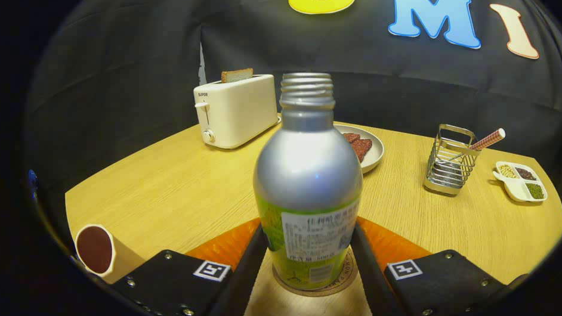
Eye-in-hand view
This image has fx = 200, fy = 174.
What's the straight distance from the smooth metal bottle at column 306, row 183 over to the pale wooden tabletop at column 175, row 190? Report lengths in inches. Leave out the unit. 12.9
depth of the surface at column 295, row 282
Report lengths in inches. Leave out the unit. 5.1
Using depth, how far is the surface at column 361, row 87 from the surface at column 377, row 29? Report lengths in inches. Leave out the unit. 9.9
